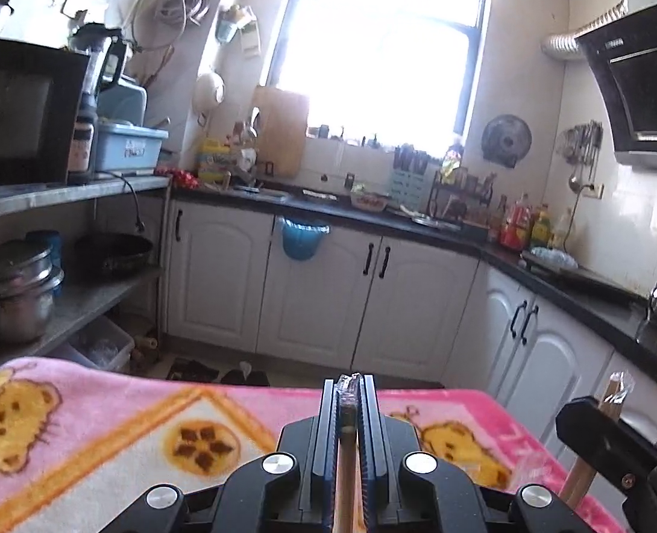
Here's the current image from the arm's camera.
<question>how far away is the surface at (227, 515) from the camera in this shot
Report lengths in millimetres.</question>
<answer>About 57 mm from the camera.</answer>
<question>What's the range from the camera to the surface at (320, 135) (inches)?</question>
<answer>About 74.0 in from the camera.</answer>
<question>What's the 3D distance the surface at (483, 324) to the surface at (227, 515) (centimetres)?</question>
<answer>136.9 cm</answer>
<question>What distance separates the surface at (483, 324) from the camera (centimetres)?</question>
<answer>Maybe 128.1 cm.</answer>
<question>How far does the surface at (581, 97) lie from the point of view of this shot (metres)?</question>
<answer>About 1.546 m.</answer>
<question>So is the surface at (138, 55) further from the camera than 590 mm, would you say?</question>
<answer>yes</answer>
